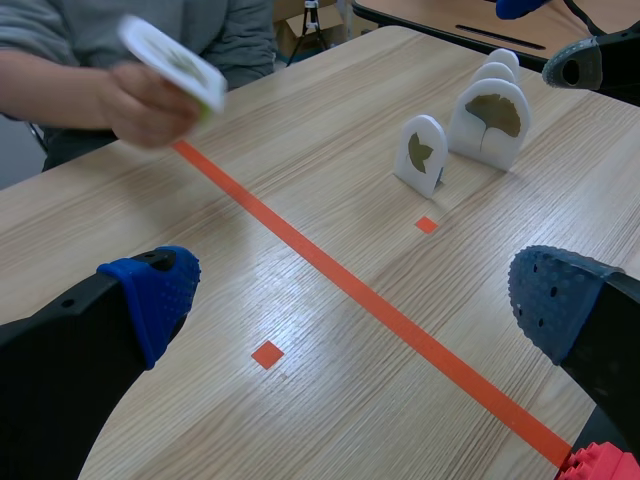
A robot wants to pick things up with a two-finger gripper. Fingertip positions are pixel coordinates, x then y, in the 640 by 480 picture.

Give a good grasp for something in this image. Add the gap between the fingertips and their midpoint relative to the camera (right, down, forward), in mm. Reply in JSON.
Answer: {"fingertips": [[394, 131], [452, 158]], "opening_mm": 73, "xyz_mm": [106, -112, 421]}

